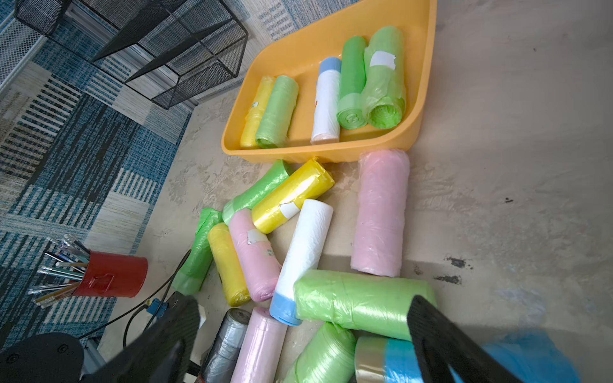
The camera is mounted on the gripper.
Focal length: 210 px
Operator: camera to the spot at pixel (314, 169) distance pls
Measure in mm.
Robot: around 302 millimetres
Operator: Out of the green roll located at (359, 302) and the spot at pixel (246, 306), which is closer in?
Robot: the green roll located at (359, 302)
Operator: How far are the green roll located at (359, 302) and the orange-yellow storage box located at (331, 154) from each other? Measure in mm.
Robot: around 166 millimetres
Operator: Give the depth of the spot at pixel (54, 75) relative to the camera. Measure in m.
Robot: around 0.540 metres
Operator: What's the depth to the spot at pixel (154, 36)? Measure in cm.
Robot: around 59.1 centimetres
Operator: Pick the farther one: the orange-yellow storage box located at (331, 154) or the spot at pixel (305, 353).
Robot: the orange-yellow storage box located at (331, 154)
